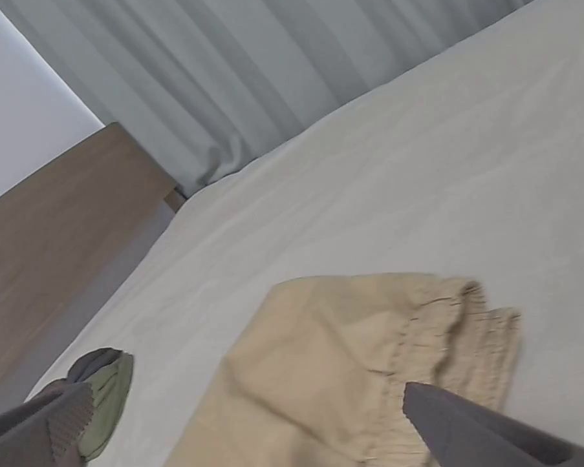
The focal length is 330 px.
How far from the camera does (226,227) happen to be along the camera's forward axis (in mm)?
756

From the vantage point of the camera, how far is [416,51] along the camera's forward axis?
85.3 cm

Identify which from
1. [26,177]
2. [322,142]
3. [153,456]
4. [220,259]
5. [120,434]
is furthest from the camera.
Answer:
[26,177]

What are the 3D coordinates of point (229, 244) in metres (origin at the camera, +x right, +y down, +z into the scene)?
(-0.122, 0.022, 0.658)

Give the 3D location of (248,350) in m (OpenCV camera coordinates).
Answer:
(-0.037, 0.105, 0.291)

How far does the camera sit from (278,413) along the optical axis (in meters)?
0.205

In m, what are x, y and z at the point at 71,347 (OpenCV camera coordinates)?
(-0.591, 0.319, 0.773)

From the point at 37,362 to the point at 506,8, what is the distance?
5.332 feet

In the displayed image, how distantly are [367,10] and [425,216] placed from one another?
0.766m

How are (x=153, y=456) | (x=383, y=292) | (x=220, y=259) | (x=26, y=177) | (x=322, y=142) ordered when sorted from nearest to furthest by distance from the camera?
1. (x=383, y=292)
2. (x=153, y=456)
3. (x=220, y=259)
4. (x=322, y=142)
5. (x=26, y=177)

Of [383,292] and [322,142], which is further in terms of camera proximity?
[322,142]

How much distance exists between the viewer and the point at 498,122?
38.5 centimetres

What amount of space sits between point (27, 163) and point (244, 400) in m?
1.219

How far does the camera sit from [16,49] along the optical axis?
101.5 centimetres

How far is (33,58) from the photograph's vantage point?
1.073 metres

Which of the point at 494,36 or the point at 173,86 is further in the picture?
the point at 173,86

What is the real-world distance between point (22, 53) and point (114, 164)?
67.9 centimetres

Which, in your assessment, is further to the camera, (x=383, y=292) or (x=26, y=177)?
(x=26, y=177)

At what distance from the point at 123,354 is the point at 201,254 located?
275 mm

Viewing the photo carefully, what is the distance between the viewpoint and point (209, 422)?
0.238 m

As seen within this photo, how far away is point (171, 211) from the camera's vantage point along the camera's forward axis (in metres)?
1.332

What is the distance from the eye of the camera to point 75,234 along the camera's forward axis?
3.204 ft

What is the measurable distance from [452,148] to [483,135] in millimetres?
43
